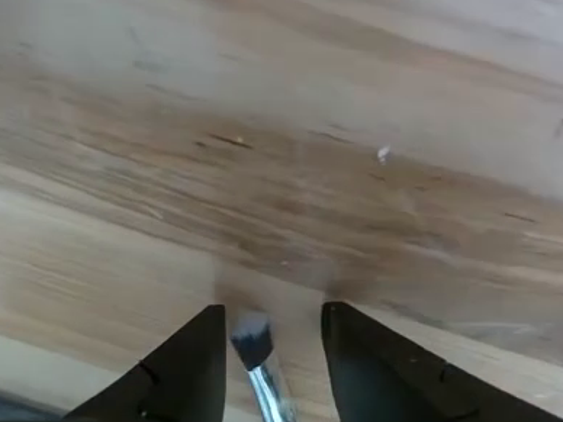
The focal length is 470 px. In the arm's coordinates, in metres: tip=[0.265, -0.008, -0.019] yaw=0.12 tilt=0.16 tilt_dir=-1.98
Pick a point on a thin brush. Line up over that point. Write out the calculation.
Thin brush: pixel (264, 386)
Where the gripper would land: (284, 327)
Offset right in the picture ~ -0.004 m
Offset up in the picture ~ -0.016 m
Picture right, in the arm's axes = (cos(yaw), sin(yaw)) = (cos(0.12), sin(0.12)) = (0.993, 0.120)
Picture up, in the arm's axes = (-sin(yaw), cos(yaw)) = (-0.120, 0.993)
Move = offset right * picture right + offset up * picture up = -0.004 * (0.993, 0.120) + (-0.016) * (-0.120, 0.993) = (-0.002, -0.016) m
Target = tip + move = (0.265, -0.008) + (-0.002, -0.016) = (0.263, -0.024) m
Distance to move = sqrt((-0.002)**2 + (-0.016)**2) = 0.016 m
Lined up before the move (within 0.02 m)? 0.016 < 0.02, so yes
